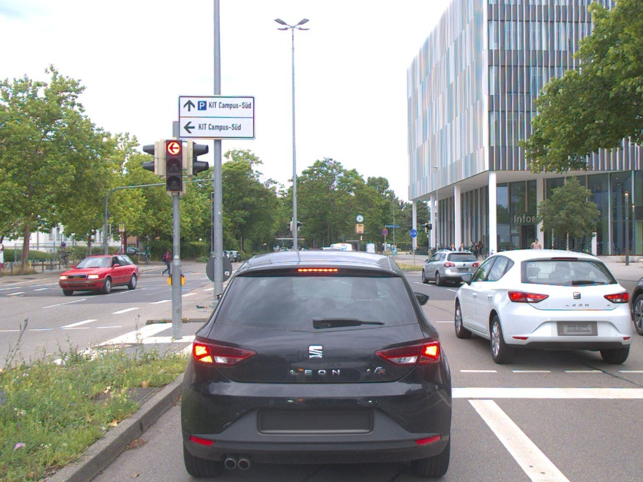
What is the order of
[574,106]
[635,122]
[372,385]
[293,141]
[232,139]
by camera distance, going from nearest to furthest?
1. [372,385]
2. [232,139]
3. [574,106]
4. [635,122]
5. [293,141]

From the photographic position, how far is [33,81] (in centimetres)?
4800

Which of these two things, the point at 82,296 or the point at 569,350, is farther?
the point at 82,296

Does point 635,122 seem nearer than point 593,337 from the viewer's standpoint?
No

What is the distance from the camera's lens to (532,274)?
8.41 meters

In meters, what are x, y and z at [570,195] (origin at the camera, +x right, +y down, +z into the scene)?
(17.87, -3.14, 49.66)

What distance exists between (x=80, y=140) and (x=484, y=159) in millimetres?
36847

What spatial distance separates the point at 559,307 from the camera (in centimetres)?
798

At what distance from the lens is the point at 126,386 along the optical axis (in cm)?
704

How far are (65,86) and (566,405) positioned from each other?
44372mm

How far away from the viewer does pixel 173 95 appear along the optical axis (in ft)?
52.6

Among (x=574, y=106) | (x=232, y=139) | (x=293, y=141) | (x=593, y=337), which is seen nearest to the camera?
(x=593, y=337)

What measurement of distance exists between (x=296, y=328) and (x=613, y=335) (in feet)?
17.0

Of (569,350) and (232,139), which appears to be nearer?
(569,350)

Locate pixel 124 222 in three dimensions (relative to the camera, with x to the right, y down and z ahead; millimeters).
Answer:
(-15982, -1403, 58079)

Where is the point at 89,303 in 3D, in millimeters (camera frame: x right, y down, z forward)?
(-7341, 1887, 22663)

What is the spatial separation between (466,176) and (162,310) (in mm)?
58317

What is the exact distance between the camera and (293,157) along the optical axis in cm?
4244

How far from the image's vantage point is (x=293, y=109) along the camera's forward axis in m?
42.5

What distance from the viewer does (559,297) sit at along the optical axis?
8009 mm

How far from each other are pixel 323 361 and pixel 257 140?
1487 cm

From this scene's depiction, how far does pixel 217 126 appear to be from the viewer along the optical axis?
1605cm

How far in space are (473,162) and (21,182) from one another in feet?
140
